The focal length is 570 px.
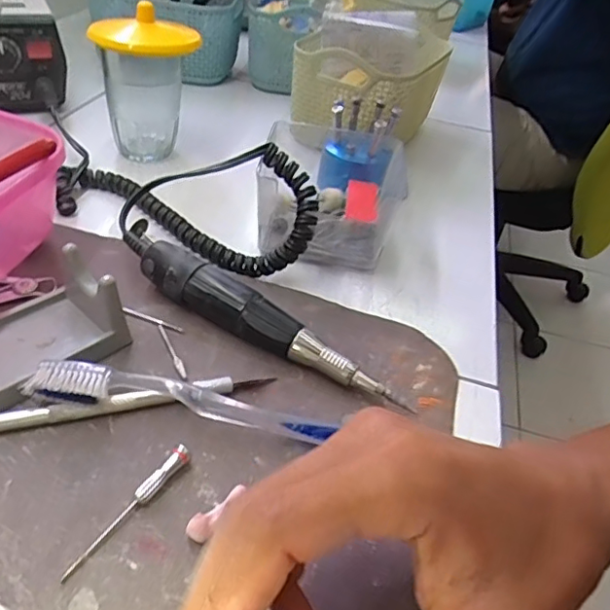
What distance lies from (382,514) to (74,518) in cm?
13.9

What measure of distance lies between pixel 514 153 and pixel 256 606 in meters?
1.28

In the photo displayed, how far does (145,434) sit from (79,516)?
0.05 meters

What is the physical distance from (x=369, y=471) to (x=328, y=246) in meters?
0.26

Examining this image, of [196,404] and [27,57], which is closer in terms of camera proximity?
[196,404]

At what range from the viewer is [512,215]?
4.382ft

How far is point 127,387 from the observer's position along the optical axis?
0.885ft

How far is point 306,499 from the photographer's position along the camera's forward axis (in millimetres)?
152

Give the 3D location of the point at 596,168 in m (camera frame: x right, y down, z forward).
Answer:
(0.583, -0.274, 1.188)

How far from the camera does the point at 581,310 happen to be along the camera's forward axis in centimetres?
171.8

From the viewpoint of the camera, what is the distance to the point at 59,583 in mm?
207

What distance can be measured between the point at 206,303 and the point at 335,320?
80mm

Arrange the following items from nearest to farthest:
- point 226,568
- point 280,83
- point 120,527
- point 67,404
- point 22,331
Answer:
point 226,568 < point 120,527 < point 67,404 < point 22,331 < point 280,83

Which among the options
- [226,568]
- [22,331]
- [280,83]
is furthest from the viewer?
[280,83]

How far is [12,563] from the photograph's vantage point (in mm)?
209

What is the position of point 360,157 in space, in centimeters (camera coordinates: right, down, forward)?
(4.3, -11.6, 45.1)

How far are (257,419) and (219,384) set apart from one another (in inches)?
1.18

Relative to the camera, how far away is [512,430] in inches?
52.11

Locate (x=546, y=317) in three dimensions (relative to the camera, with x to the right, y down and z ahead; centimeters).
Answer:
(66.8, 3.5, 164.2)

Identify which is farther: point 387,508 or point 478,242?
point 478,242

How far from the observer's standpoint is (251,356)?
12.34 inches

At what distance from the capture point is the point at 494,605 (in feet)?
0.53
